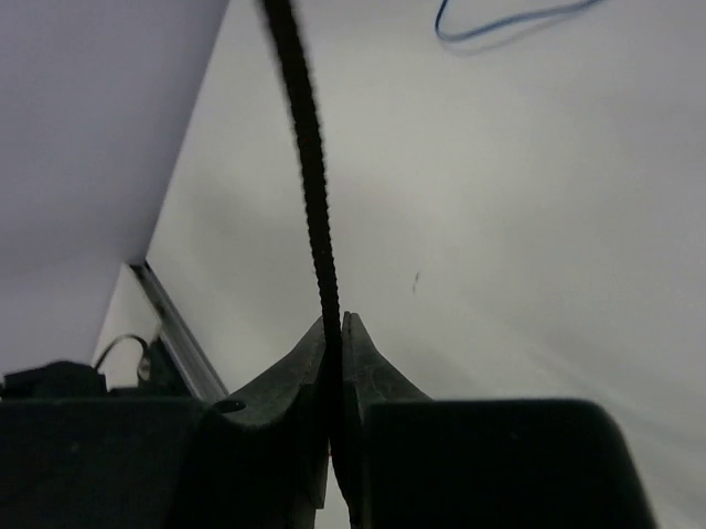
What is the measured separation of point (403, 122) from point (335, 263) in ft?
0.350

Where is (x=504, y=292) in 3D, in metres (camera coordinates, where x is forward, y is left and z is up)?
(0.220, -0.076, -0.013)

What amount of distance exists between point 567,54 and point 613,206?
0.082 meters

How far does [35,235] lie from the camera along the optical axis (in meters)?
0.564

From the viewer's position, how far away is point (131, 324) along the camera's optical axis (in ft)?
1.933

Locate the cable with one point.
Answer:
(302, 143)

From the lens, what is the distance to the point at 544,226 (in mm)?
209

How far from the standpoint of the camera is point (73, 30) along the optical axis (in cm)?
49.8

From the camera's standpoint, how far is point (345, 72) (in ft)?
1.101

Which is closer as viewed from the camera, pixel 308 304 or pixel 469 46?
pixel 469 46

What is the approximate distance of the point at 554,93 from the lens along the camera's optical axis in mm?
215

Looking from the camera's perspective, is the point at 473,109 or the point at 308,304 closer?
the point at 473,109

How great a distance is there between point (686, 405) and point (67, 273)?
0.692m

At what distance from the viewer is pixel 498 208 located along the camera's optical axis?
229 millimetres

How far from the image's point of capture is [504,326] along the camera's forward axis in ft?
0.713

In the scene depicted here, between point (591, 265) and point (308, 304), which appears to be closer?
point (591, 265)

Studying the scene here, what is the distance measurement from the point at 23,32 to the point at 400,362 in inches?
21.55

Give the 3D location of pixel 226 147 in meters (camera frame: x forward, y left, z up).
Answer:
(0.464, 0.137, 0.129)
